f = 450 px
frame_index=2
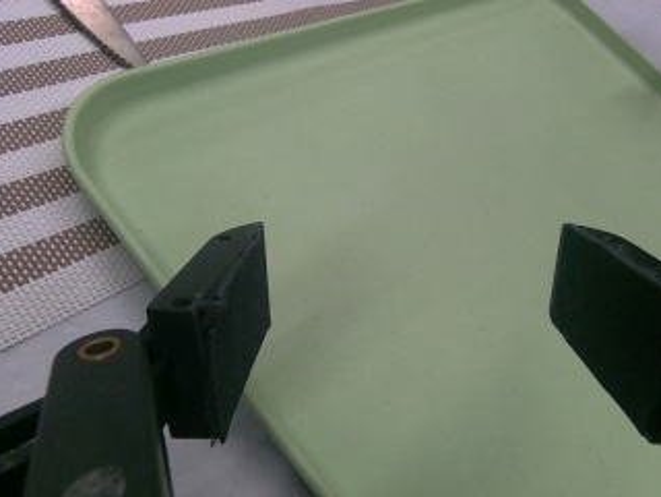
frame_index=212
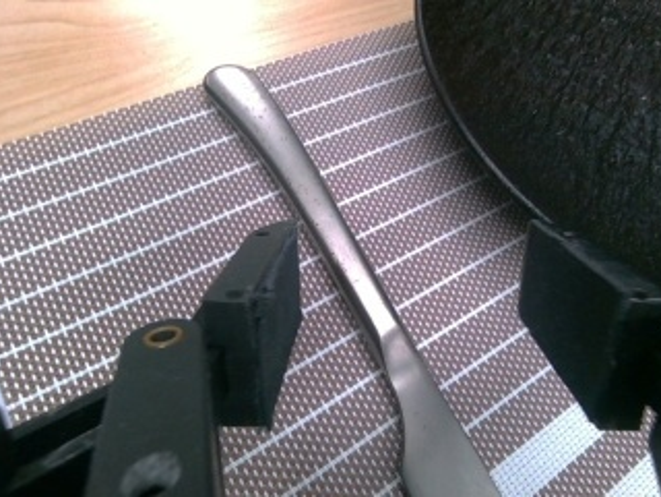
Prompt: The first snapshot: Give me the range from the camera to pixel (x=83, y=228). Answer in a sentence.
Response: The distance from the camera to pixel (x=83, y=228) comes out to 0.144 metres.

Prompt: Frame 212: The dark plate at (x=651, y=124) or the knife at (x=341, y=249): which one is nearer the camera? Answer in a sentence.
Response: Looking at the dark plate at (x=651, y=124) and the knife at (x=341, y=249), what sits nearer the lens is the knife.

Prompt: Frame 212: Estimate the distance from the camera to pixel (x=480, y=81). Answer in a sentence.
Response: Pixel (x=480, y=81) sits 0.151 metres from the camera.

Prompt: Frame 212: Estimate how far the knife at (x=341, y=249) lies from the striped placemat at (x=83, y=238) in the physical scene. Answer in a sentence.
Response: distance from the striped placemat at (x=83, y=238) to the knife at (x=341, y=249) is roughly 0.074 metres

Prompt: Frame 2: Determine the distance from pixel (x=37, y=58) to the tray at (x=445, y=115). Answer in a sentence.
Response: The direct distance between pixel (x=37, y=58) and the tray at (x=445, y=115) works out to 0.174 metres.

